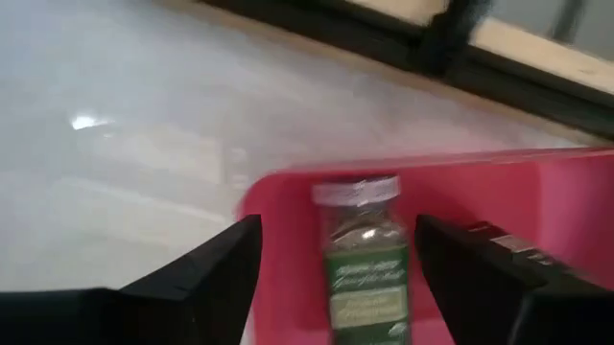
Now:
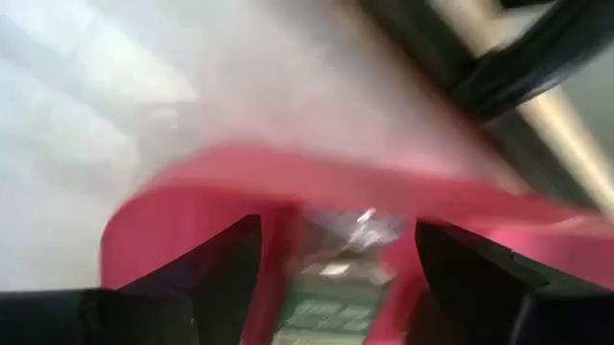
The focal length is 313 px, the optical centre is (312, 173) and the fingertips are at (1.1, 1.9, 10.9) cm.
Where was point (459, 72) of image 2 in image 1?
[408, 46]
